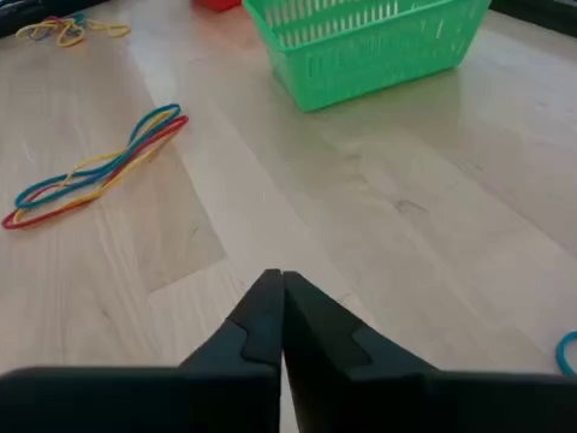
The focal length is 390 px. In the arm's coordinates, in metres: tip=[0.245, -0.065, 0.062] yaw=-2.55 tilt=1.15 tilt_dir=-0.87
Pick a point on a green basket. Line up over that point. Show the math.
Green basket: at (351, 47)
Spot straight below the gripper: (316, 384)
Error right in the image ≈ 0.051 m
Error up in the image ≈ 0.189 m
Image right, in the arm's axes = (cos(yaw), sin(yaw)) = (cos(-2.55), sin(-2.55)) = (-0.830, -0.558)
Image up, in the arm's axes = (-sin(yaw), cos(yaw)) = (0.558, -0.830)
Move = error right × image right + error up × image up = 0.051 × (-0.830, -0.558) + 0.189 × (0.558, -0.830) = (0.063, -0.185) m
Target = tip + move = (0.245, -0.065) + (0.063, -0.185) = (0.308, -0.250) m
Length of the move = √(0.063² + (-0.185)²) = 0.195 m
Already lined up (within 0.02 m)? 0.195 ≥ 0.02, so no
